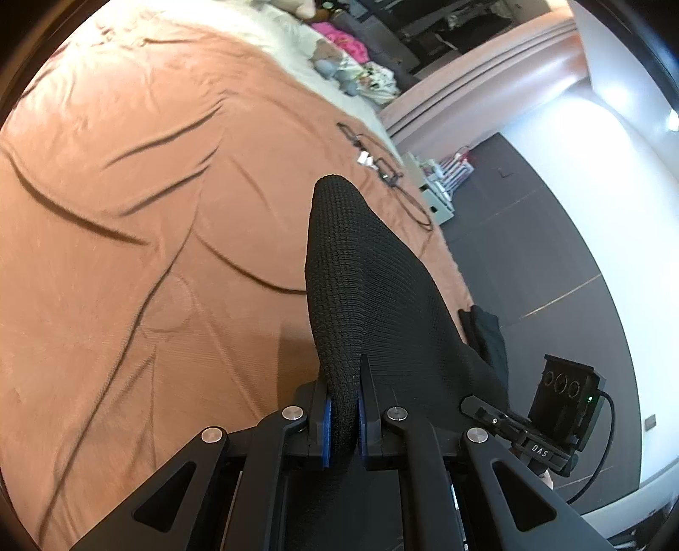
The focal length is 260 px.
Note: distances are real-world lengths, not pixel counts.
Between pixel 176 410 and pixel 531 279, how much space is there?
5.454ft

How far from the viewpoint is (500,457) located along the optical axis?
0.051m

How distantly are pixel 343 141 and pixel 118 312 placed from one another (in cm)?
63.2

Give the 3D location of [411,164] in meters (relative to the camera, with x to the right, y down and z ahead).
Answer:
(0.450, -0.839, 1.493)

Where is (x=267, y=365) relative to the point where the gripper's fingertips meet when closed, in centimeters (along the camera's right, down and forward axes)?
(-6.6, 2.8, 9.3)

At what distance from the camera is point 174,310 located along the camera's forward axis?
0.601 feet

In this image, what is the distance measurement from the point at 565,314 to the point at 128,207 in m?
1.712

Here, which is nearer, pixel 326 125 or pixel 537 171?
pixel 326 125

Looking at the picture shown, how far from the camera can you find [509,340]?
128.8 centimetres

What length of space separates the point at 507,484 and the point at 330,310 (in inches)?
3.36

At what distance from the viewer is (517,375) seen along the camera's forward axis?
3.984 feet

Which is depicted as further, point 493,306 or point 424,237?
point 493,306

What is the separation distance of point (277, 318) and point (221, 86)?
457 mm

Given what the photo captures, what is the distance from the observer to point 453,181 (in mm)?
1616

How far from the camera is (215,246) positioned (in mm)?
237

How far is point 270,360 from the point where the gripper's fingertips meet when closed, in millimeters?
119

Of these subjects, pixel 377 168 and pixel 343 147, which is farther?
pixel 377 168

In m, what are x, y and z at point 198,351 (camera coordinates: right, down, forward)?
(-0.114, 0.045, 0.185)

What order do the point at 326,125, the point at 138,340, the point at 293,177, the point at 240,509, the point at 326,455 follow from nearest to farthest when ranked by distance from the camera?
1. the point at 240,509
2. the point at 326,455
3. the point at 138,340
4. the point at 293,177
5. the point at 326,125

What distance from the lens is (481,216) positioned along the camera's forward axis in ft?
5.019

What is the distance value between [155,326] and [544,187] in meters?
1.950

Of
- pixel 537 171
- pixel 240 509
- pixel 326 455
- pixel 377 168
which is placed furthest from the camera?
pixel 537 171

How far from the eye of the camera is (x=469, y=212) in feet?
5.226

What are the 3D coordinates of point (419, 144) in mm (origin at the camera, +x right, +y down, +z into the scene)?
(531, -1015, 1507)

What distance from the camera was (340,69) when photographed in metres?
1.039

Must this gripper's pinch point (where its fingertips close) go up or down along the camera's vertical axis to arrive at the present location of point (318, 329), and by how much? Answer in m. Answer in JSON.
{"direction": "up", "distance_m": 0.022}

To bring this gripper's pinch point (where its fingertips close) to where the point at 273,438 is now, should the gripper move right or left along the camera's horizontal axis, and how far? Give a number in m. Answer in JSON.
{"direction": "left", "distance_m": 0.018}
